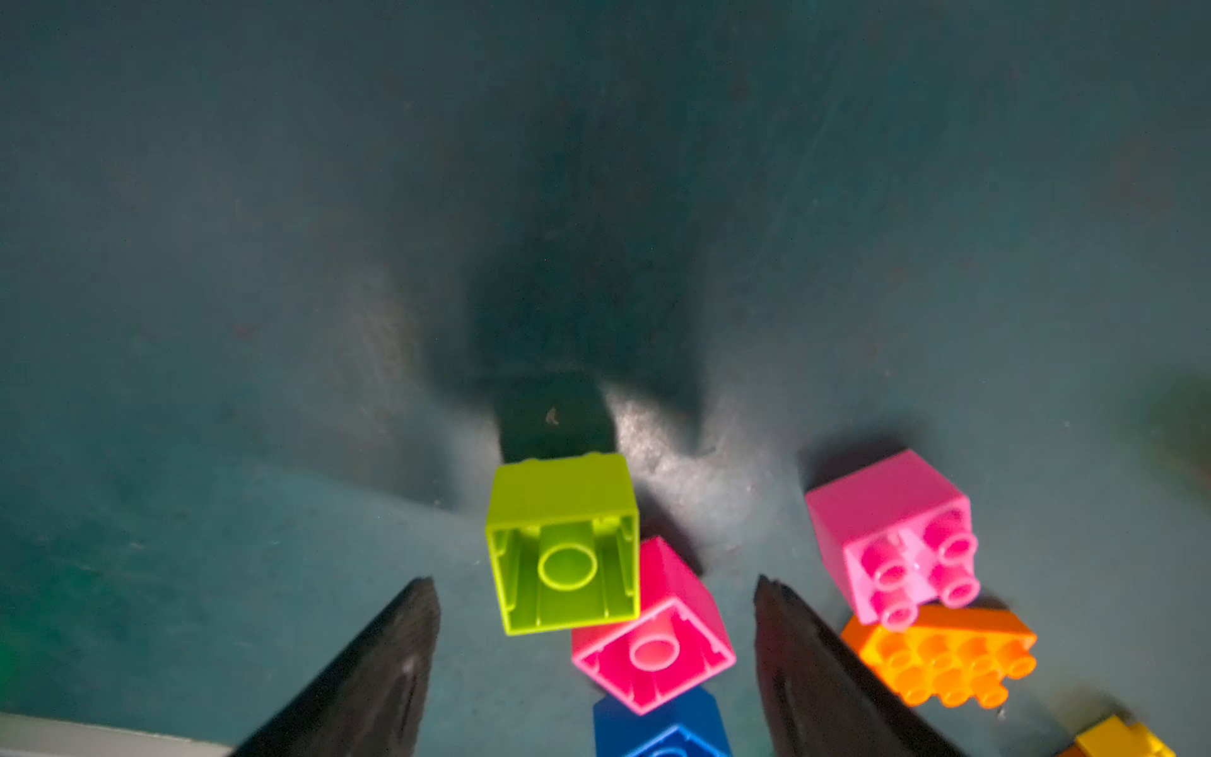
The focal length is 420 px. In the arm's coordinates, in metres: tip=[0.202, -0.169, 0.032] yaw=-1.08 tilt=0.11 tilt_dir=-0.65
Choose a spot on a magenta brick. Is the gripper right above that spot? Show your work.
Magenta brick: pixel (656, 641)
Spot straight below the gripper: (599, 605)
Offset right in the picture ≈ 0.015 m
Offset up in the picture ≈ -0.023 m
Picture right, in the arm's axes = (cos(yaw), sin(yaw)) = (cos(-1.08), sin(-1.08)) = (0.471, -0.882)
Picture up, in the arm's axes = (-sin(yaw), cos(yaw)) = (0.882, 0.471)
Move = offset right × picture right + offset up × picture up = 0.015 × (0.471, -0.882) + (-0.023) × (0.882, 0.471) = (-0.013, -0.024) m
Target = tip + move = (0.202, -0.169) + (-0.013, -0.024) = (0.189, -0.193) m
Length of the move = √((-0.013)² + (-0.024)²) = 0.027 m
Lined up (within 0.02 m)? 0.027 ≥ 0.02, so no
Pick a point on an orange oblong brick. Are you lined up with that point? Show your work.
Orange oblong brick: pixel (944, 656)
Spot straight below the gripper: (599, 605)
Offset right in the picture ≈ 0.113 m
Offset up in the picture ≈ -0.051 m
Picture right, in the arm's axes = (cos(yaw), sin(yaw)) = (cos(-1.08), sin(-1.08)) = (0.471, -0.882)
Picture up, in the arm's axes = (-sin(yaw), cos(yaw)) = (0.882, 0.471)
Move = offset right × picture right + offset up × picture up = 0.113 × (0.471, -0.882) + (-0.051) × (0.882, 0.471) = (0.008, -0.124) m
Target = tip + move = (0.202, -0.169) + (0.008, -0.124) = (0.210, -0.293) m
Length of the move = √(0.008² + (-0.124)²) = 0.124 m
Lined up (within 0.02 m)? 0.124 ≥ 0.02, so no
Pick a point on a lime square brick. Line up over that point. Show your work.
Lime square brick: pixel (564, 543)
Spot straight below the gripper: (599, 605)
Offset right in the picture ≈ -0.008 m
Offset up in the picture ≈ 0.017 m
Picture right, in the arm's axes = (cos(yaw), sin(yaw)) = (cos(-1.08), sin(-1.08)) = (0.471, -0.882)
Picture up, in the arm's axes = (-sin(yaw), cos(yaw)) = (0.882, 0.471)
Move = offset right × picture right + offset up × picture up = -0.008 × (0.471, -0.882) + 0.017 × (0.882, 0.471) = (0.011, 0.015) m
Target = tip + move = (0.202, -0.169) + (0.011, 0.015) = (0.213, -0.154) m
Length of the move = √(0.011² + 0.015²) = 0.019 m
Lined up already (within 0.02 m)? 0.019 < 0.02, so yes
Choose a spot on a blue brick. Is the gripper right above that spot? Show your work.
Blue brick: pixel (662, 727)
Spot straight below the gripper: (599, 605)
Offset right in the picture ≈ 0.018 m
Offset up in the picture ≈ -0.051 m
Picture right, in the arm's axes = (cos(yaw), sin(yaw)) = (cos(-1.08), sin(-1.08)) = (0.471, -0.882)
Picture up, in the arm's axes = (-sin(yaw), cos(yaw)) = (0.882, 0.471)
Move = offset right × picture right + offset up × picture up = 0.018 × (0.471, -0.882) + (-0.051) × (0.882, 0.471) = (-0.037, -0.040) m
Target = tip + move = (0.202, -0.169) + (-0.037, -0.040) = (0.165, -0.209) m
Length of the move = √((-0.037)² + (-0.040)²) = 0.054 m
Lined up (within 0.02 m)? 0.054 ≥ 0.02, so no
